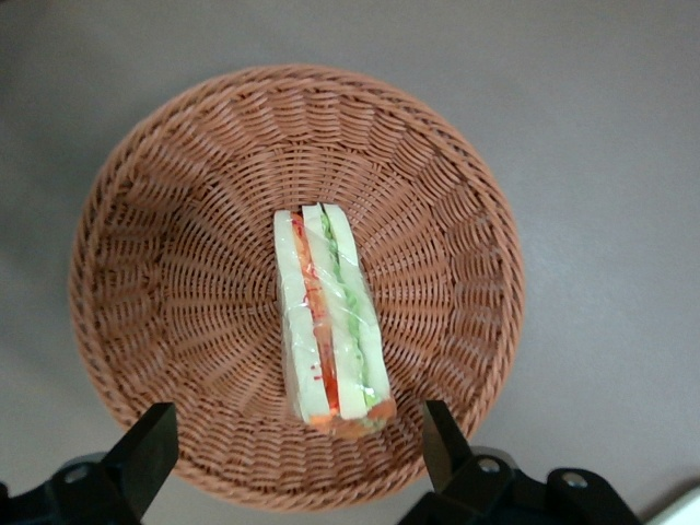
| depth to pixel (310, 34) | 296mm. |
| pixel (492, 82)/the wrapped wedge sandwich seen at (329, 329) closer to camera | The wrapped wedge sandwich seen at (329, 329). |
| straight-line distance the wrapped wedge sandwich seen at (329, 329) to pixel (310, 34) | 209mm. |
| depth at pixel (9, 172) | 309mm. |
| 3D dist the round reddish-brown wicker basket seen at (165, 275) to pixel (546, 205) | 286mm. |
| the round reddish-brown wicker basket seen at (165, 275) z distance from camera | 308mm. |
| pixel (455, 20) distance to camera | 295mm. |
